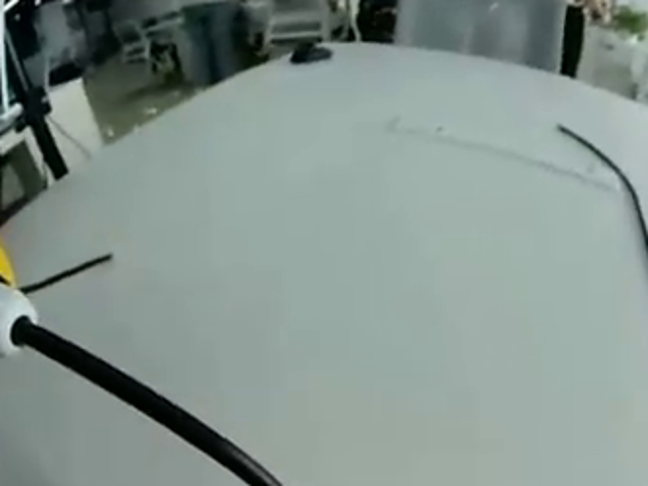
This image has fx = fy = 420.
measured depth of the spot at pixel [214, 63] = 3181 mm.
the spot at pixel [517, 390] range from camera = 216 mm.
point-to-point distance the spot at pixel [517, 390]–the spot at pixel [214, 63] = 3525 mm.
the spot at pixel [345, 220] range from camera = 369 mm.
